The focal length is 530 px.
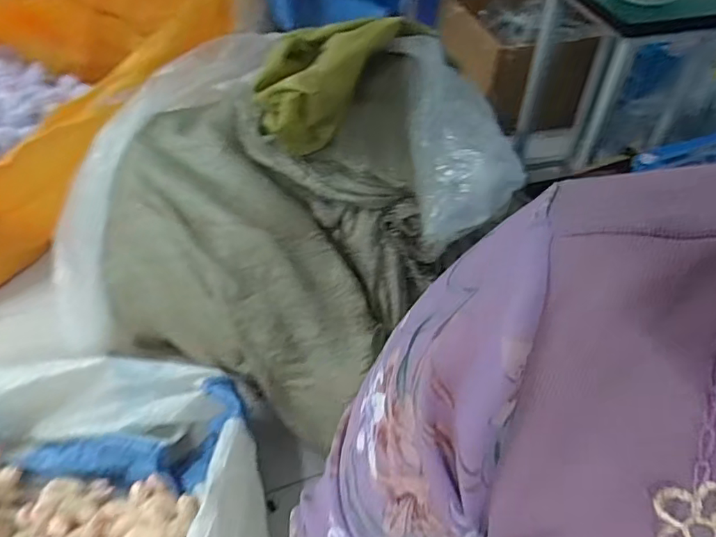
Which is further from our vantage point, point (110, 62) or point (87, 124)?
point (110, 62)

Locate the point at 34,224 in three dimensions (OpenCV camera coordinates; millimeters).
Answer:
(-751, -103, 1231)

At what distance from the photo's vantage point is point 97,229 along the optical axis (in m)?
1.010

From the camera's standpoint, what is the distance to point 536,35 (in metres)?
1.421

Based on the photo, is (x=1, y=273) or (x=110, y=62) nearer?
(x=1, y=273)

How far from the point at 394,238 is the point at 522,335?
0.744m

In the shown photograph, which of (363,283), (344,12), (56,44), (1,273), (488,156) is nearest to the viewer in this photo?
(488,156)

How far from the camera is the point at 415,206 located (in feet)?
3.071

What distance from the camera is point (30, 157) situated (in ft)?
3.832

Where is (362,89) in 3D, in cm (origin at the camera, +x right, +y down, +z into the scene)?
(0.8, -35.3, 104.6)

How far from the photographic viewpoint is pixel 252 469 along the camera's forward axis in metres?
0.791

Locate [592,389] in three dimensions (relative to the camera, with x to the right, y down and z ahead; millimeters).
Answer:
(83, 43, 187)

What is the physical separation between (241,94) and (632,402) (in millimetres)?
1047

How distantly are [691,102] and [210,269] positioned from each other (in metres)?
1.087

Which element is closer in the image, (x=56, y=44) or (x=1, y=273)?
(x=1, y=273)

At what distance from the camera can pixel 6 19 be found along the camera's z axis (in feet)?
4.689

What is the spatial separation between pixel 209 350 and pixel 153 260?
0.579 feet

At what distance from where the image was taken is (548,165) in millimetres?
1455

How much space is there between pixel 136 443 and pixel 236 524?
26.8 centimetres

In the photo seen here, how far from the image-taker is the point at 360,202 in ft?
3.068

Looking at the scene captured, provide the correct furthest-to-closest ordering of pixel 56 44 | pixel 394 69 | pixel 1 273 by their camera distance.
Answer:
pixel 56 44 > pixel 1 273 > pixel 394 69

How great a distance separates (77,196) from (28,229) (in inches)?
11.66

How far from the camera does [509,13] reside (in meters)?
1.571
